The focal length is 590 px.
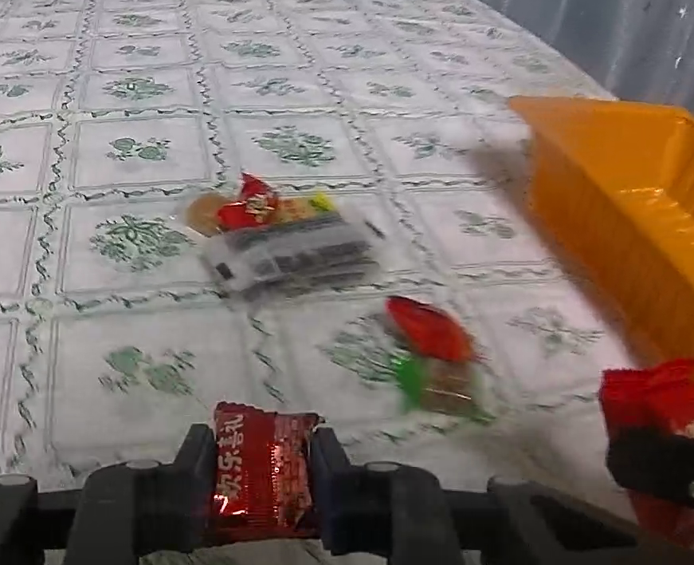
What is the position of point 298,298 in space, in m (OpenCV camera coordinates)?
(-0.023, 0.007, 0.287)

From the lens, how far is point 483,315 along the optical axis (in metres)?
0.301

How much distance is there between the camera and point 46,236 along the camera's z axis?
0.286 meters

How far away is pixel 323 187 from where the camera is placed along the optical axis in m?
0.364

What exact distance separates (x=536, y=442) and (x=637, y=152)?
11.38 inches

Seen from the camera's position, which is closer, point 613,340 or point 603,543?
point 603,543

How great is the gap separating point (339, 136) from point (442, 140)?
80mm

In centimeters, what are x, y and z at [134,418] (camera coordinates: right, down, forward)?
(-8.3, 5.4, 22.0)

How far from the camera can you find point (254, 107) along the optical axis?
41.9cm

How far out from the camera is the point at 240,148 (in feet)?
1.235

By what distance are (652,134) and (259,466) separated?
429mm

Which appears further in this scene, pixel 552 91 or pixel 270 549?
pixel 552 91

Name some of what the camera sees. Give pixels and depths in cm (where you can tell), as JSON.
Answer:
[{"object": "clear barcode-printed packet", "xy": [288, 262]}, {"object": "dark red candy packet", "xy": [260, 481], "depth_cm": 12.9}, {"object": "green-ended sweet", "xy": [440, 389], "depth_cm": 24.7}, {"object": "small red sweet", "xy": [248, 210], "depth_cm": 30.1}, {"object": "red wrapper", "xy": [428, 329], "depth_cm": 26.6}]

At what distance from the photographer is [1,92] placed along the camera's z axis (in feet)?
1.251

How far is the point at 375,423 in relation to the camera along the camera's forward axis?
0.241m

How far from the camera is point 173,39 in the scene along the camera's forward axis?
0.502 m

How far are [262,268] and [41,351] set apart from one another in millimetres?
106

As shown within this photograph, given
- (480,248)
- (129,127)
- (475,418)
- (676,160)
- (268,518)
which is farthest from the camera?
(676,160)
